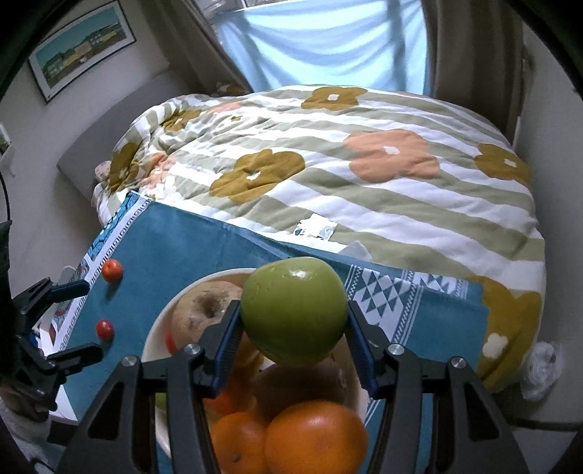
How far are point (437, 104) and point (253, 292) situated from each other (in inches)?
38.54

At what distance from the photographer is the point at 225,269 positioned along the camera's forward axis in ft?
0.774

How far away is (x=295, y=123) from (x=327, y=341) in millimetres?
830

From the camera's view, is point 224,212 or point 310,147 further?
point 310,147

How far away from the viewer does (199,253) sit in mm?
258

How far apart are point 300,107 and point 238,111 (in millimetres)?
309

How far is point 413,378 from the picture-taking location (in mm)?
58

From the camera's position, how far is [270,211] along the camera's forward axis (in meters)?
0.519

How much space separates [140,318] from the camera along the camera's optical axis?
8.91 inches

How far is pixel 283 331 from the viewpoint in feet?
0.285

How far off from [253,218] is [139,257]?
0.290m

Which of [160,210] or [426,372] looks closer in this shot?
[426,372]

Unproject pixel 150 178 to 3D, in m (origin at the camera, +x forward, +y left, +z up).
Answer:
(0.844, 0.658, 0.320)

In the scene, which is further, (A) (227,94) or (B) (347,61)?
(A) (227,94)

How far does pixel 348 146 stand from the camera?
58.5 cm

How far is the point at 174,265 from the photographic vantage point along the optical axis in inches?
10.20

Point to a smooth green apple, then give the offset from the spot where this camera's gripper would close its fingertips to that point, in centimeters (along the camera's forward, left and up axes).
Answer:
(293,314), offset (-4.3, 0.1, 1.0)

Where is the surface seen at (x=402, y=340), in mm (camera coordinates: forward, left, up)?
(153, -87, -74)
